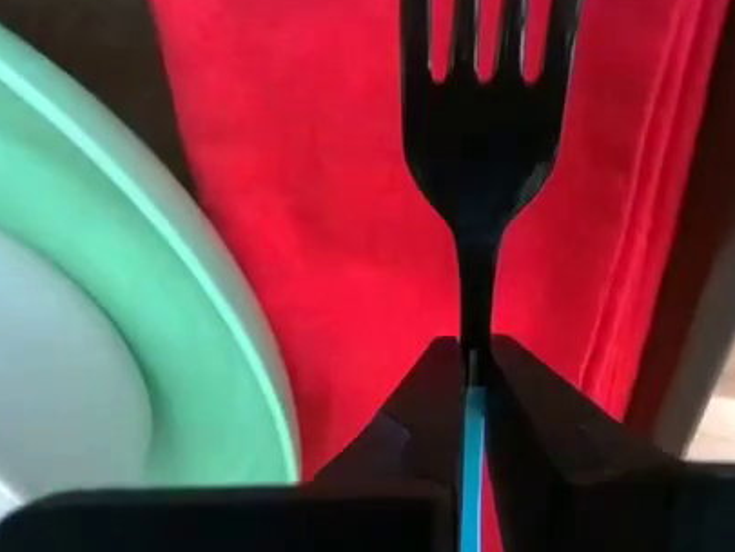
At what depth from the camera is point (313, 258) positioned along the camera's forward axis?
0.163m

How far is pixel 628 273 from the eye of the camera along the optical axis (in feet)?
0.414

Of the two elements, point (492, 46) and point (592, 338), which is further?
point (592, 338)

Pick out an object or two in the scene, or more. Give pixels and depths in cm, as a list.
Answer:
- napkin (311, 166): 14.6 cm
- blue-handled fork (483, 133): 9.1 cm

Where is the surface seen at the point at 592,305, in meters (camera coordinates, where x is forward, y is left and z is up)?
(0.135, -0.053, -0.007)

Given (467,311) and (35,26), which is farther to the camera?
(35,26)

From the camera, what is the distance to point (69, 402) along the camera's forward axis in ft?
0.519

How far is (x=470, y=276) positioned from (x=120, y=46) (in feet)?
0.370

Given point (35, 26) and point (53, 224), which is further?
point (53, 224)

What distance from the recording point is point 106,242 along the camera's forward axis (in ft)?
0.583

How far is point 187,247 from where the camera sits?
0.415 feet

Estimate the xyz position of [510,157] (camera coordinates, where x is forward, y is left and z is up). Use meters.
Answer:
(0.091, -0.023, 0.019)

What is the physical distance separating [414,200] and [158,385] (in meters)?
0.118

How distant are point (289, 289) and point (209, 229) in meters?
0.037

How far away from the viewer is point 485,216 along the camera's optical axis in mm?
95

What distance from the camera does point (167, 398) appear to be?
0.686 ft

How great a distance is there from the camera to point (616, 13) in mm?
100

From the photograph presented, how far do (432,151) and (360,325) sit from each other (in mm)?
86
